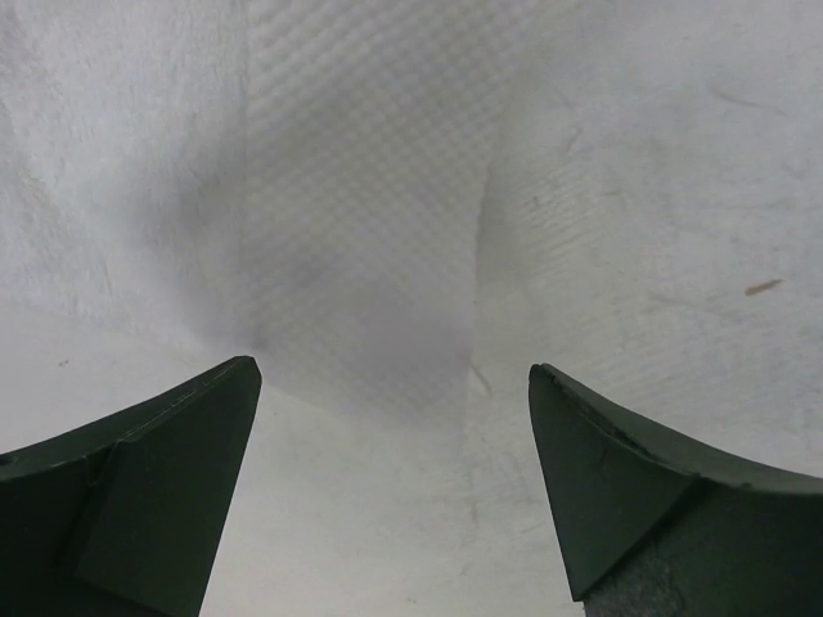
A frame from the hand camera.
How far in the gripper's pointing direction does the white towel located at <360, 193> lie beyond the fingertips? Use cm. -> approximately 5.4 cm
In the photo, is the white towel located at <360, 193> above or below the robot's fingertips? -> above
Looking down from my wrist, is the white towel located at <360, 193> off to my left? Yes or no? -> yes
